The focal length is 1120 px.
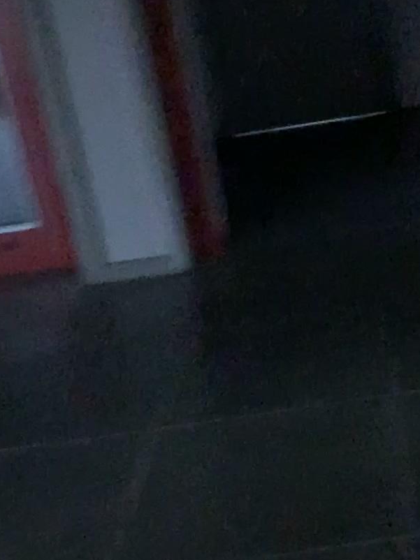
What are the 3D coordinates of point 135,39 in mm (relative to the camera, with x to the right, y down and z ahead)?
(-282, -903, 4184)

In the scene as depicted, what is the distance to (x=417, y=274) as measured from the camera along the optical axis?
388 centimetres

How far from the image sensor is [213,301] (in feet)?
13.3

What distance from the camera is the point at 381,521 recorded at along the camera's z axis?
2.50m

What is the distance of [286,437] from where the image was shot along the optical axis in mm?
2975

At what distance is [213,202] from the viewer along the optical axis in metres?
4.57

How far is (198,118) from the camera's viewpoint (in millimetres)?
4506

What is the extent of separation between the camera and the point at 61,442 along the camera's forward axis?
10.6ft

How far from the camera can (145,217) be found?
440cm

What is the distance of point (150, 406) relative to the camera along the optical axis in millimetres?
3346
